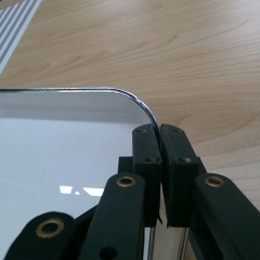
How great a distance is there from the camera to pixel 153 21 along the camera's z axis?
0.261 metres

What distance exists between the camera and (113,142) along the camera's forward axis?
149 millimetres

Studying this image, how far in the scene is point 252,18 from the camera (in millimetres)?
204

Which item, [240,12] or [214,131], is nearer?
[214,131]

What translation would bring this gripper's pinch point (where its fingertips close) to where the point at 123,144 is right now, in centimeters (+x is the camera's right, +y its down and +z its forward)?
(-1.6, 0.3, 3.3)

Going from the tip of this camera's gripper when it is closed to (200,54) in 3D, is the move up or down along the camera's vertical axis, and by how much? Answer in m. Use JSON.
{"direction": "up", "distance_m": 0.074}

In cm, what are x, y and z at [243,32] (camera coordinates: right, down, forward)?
(9.8, -8.4, 20.0)

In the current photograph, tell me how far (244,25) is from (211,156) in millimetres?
128

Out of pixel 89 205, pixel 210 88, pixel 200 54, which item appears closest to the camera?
pixel 89 205

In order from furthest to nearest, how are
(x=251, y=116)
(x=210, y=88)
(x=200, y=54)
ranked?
(x=200, y=54), (x=210, y=88), (x=251, y=116)

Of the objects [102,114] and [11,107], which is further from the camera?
[11,107]

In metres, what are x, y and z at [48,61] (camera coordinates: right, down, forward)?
(-0.107, -0.090, 0.310)

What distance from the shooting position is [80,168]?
0.498 ft

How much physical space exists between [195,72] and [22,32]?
12.62 inches

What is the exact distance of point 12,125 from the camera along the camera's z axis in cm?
18.0

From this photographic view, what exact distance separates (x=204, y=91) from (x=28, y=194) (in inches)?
5.92

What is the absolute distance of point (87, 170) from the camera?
0.149 meters

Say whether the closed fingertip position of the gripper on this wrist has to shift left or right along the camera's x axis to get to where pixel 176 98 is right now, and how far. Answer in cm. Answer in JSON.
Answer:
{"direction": "right", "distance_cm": 2.6}

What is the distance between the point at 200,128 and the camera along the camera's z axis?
0.172m

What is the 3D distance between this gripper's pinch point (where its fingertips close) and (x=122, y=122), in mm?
45

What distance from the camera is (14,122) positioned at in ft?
0.590

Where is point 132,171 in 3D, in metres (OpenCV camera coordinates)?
(0.001, 0.015, 0.083)

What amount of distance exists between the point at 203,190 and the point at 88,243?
0.035m

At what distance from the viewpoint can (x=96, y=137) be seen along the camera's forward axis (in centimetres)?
15.6

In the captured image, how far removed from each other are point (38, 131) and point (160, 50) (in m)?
0.139

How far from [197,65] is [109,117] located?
9.8cm
